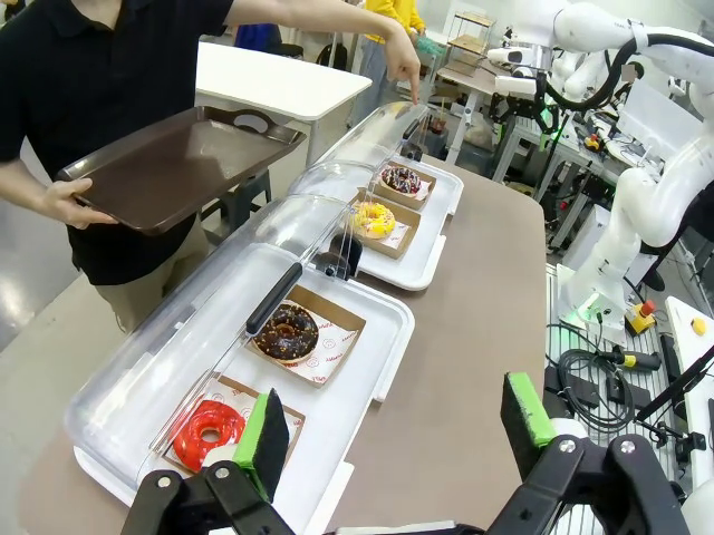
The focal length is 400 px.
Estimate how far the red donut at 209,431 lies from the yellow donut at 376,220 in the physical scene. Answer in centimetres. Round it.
49

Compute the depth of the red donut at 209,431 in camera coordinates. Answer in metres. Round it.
0.42

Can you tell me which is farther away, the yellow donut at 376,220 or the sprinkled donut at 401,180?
sprinkled donut

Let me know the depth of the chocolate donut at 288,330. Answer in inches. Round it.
22

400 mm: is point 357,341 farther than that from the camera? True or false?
True

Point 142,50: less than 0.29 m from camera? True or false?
False

